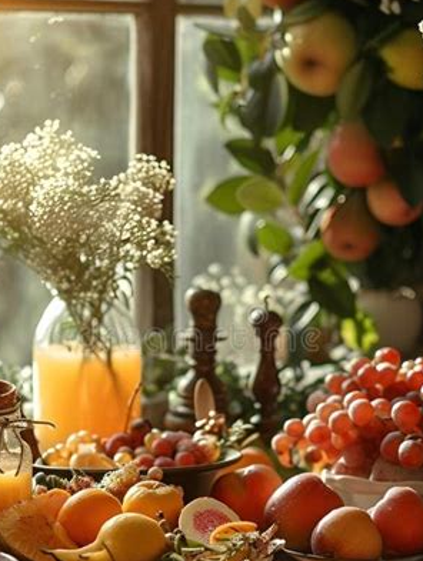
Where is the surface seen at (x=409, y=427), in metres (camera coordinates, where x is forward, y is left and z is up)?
(2.05, -0.25, -0.19)

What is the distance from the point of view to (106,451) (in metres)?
2.10

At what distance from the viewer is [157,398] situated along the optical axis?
2597 mm

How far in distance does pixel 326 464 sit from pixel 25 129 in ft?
2.71

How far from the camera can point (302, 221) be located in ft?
9.44

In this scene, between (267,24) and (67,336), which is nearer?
(67,336)

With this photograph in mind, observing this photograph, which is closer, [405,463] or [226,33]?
[405,463]

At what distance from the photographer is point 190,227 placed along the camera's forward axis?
2.94m

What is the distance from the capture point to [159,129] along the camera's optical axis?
2.74 meters

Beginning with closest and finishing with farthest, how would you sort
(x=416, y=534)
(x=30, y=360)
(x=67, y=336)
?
(x=416, y=534), (x=67, y=336), (x=30, y=360)

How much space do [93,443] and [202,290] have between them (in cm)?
34

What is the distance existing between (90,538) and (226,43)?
1288 millimetres

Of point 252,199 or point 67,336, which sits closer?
point 67,336

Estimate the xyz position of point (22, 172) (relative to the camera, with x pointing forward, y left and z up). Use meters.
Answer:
(2.17, 0.25, 0.15)

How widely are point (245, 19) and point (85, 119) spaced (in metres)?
0.32

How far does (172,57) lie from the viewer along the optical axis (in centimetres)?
274

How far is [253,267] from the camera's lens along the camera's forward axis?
9.97 ft

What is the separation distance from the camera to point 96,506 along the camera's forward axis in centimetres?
175

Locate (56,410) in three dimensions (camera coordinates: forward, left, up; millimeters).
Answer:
(2225, 215, -180)

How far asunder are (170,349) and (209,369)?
0.35 m

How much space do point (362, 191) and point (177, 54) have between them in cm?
42

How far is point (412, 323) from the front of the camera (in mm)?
2878

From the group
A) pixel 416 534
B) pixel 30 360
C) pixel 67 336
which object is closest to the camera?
pixel 416 534
